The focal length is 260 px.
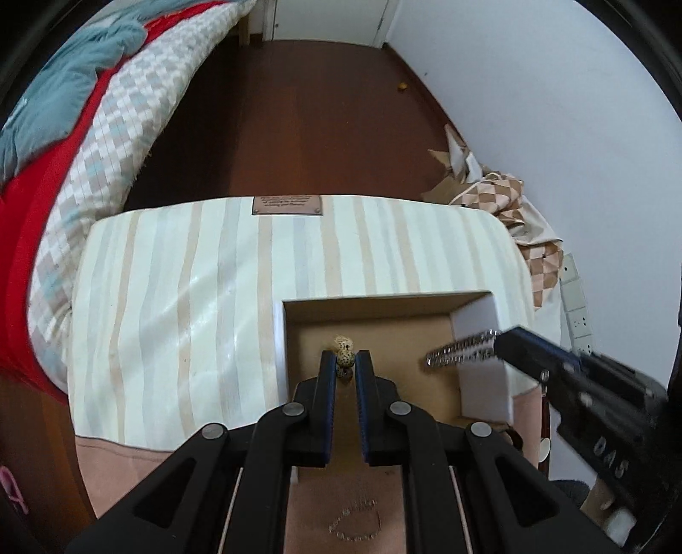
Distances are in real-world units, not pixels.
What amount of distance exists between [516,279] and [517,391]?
146mm

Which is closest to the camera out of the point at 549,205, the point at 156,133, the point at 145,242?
the point at 145,242

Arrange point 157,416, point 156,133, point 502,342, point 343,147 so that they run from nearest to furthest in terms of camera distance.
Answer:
point 502,342 < point 157,416 < point 156,133 < point 343,147

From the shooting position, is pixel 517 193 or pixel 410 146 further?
pixel 410 146

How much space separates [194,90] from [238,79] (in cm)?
24.2

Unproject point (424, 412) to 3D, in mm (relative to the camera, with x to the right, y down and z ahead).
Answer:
(26, 40, 75)

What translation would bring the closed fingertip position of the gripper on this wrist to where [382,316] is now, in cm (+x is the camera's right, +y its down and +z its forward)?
(3.5, -1.1, 10.0)

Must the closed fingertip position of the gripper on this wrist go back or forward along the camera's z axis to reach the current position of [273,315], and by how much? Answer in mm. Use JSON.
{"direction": "forward", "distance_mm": 91}

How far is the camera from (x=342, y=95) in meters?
1.033

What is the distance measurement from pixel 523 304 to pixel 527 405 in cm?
13.3

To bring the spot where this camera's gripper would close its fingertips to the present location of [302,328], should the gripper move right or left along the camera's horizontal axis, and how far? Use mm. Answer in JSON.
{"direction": "left", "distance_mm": 35}

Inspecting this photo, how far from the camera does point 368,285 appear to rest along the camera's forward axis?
250mm

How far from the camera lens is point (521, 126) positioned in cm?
64.2

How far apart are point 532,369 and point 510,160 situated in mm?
988

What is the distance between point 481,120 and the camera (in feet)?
2.714

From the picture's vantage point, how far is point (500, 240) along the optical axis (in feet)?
1.002

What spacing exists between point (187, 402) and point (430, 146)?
4.114 feet

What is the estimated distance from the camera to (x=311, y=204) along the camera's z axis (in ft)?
0.865

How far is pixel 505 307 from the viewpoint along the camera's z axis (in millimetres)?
275

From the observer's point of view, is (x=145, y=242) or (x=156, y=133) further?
(x=156, y=133)

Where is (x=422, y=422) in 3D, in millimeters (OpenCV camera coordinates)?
(24, 41, 70)

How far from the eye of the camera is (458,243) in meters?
0.290

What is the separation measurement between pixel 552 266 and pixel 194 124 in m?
1.399

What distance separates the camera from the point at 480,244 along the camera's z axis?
29.7cm

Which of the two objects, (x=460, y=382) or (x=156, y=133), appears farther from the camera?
(x=156, y=133)

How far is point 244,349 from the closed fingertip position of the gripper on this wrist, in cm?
11.5

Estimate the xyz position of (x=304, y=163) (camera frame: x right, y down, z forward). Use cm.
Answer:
(-13.6, -44.4, 84.1)
